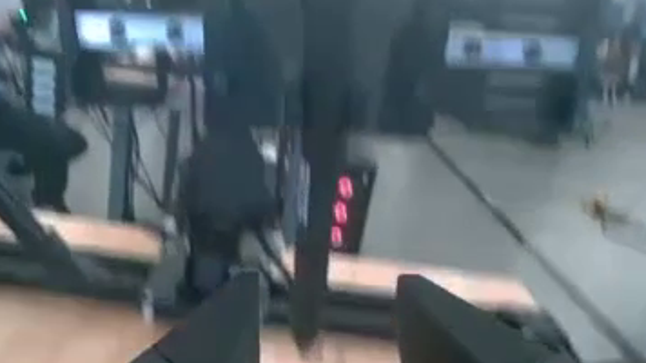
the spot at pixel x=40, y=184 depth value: 229.8 cm
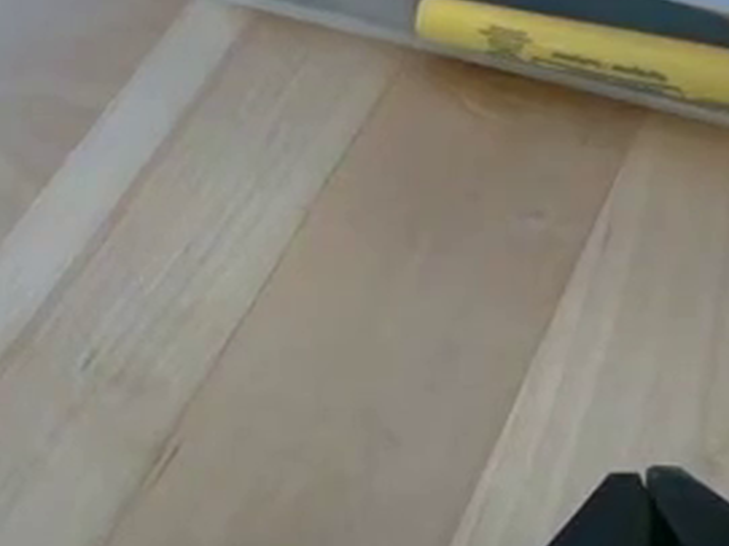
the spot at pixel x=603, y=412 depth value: 12.9 cm
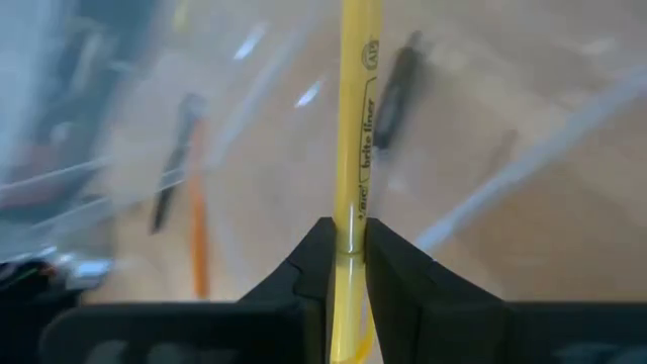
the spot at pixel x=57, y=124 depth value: 47.9 cm
